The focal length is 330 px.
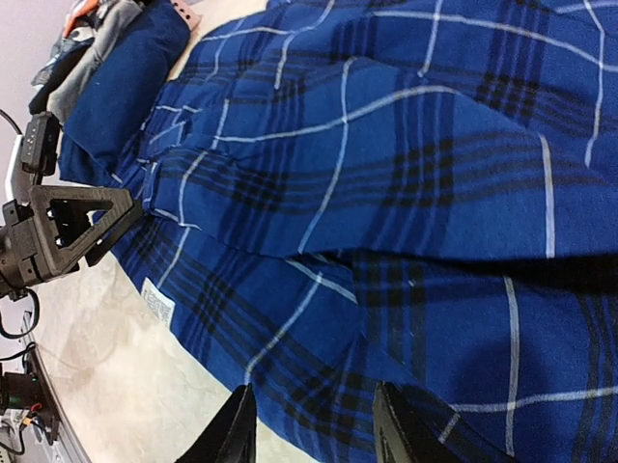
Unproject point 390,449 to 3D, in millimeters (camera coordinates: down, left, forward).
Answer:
(58, -21, 73)

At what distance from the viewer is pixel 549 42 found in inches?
5.99

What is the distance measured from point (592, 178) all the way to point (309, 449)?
0.549 ft

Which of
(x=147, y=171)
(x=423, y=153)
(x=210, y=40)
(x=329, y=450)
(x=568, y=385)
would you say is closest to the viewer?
(x=568, y=385)

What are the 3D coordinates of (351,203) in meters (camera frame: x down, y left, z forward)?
(-0.015, -0.022, 0.175)

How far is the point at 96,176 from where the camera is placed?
401 mm

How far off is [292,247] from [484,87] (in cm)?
15.9

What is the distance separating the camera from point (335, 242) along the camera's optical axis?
6.37 inches

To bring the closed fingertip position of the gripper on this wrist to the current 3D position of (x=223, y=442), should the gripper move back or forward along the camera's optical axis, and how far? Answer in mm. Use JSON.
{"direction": "back", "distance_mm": 32}

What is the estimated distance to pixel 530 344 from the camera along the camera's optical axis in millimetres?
104

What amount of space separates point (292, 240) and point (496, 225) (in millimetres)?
120

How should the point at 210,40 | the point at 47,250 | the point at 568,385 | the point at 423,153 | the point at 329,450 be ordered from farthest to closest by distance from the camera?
the point at 210,40, the point at 47,250, the point at 423,153, the point at 329,450, the point at 568,385

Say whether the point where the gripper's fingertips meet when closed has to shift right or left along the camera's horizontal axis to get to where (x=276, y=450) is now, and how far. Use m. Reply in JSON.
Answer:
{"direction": "left", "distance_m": 0.023}

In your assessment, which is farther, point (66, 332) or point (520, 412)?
point (66, 332)

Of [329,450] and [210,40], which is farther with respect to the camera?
[210,40]

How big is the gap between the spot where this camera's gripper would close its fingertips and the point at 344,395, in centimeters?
3.9

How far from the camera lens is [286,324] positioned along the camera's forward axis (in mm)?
182

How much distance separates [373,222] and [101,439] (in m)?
0.38

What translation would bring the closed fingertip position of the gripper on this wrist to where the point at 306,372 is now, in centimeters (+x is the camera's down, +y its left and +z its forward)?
(1.7, 0.3, 5.9)

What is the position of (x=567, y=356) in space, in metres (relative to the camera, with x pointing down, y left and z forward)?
(0.050, -0.103, 0.097)

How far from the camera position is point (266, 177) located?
241mm

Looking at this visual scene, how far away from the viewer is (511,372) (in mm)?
103

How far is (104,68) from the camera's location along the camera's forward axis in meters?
0.35

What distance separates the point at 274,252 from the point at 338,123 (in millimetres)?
95

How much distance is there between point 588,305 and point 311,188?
6.83 inches

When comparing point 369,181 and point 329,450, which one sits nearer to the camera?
point 329,450

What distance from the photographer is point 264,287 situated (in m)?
0.20
